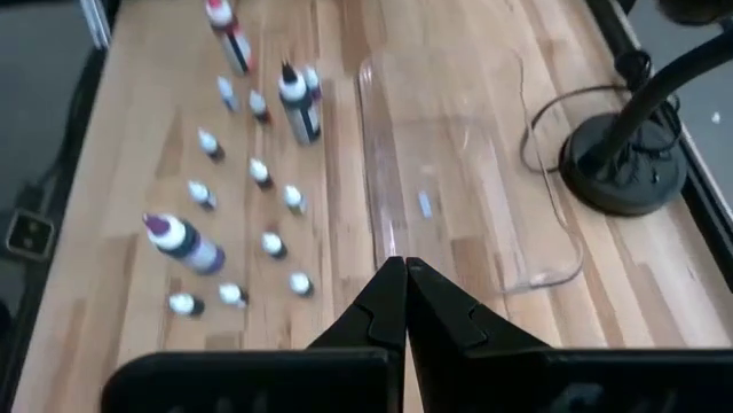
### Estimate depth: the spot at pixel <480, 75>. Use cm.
Roughly 50.3 cm

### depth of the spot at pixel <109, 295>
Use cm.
Roughly 39.5 cm

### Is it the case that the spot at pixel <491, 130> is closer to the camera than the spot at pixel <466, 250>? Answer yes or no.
No

